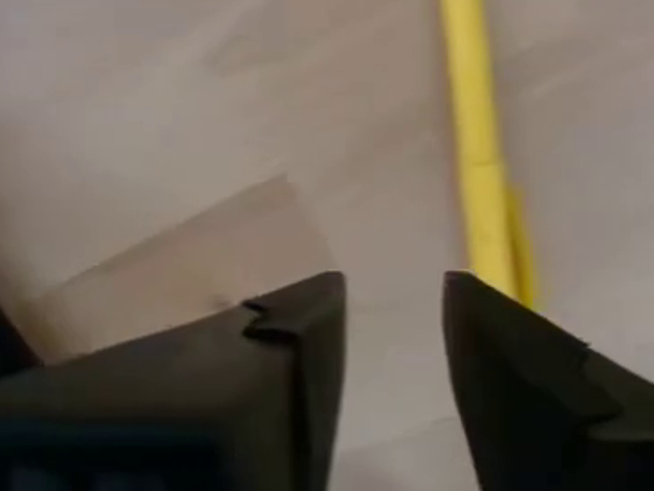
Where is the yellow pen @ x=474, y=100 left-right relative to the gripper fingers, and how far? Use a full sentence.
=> Lining my fingers up with the yellow pen @ x=474, y=100 takes a sideways move of 2.8cm to the right.
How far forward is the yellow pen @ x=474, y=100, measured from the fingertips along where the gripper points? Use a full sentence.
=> The remaining forward travel before the fingers are even with the yellow pen @ x=474, y=100 is 4.8cm.
